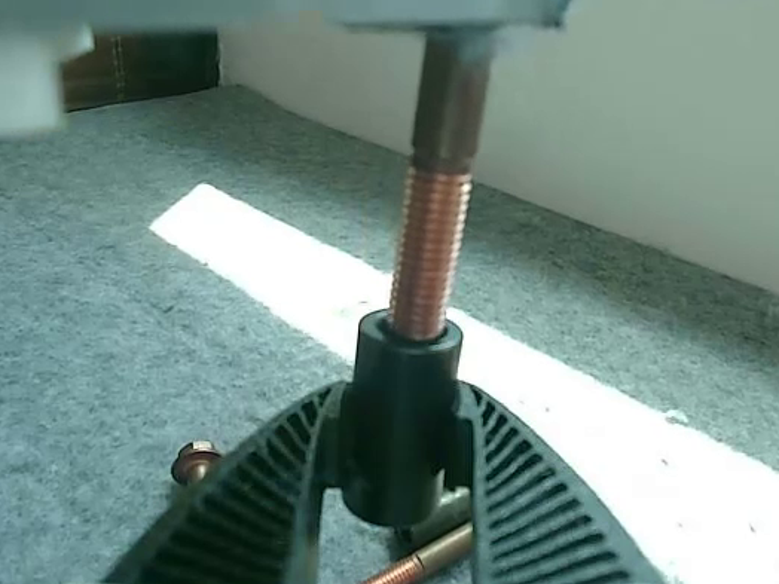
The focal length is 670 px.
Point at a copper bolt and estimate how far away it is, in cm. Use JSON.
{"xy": [195, 458], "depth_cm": 27.0}
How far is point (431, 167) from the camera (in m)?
0.100
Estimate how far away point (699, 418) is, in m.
0.337
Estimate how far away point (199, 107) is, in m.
0.696
